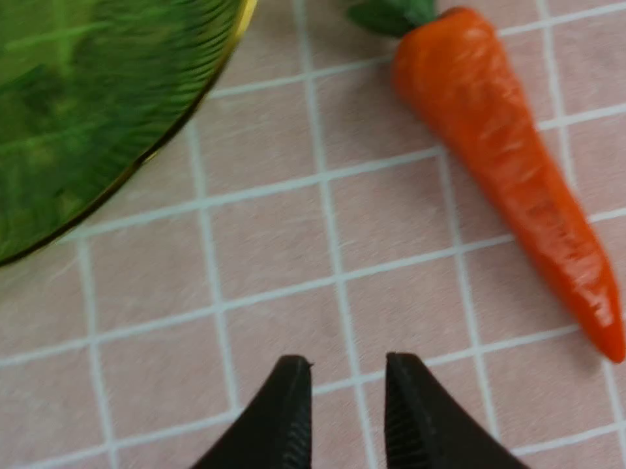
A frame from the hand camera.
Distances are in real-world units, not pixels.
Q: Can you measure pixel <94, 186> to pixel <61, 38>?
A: 7 centimetres
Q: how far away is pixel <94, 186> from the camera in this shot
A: 22 centimetres
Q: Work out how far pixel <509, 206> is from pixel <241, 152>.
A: 11 centimetres
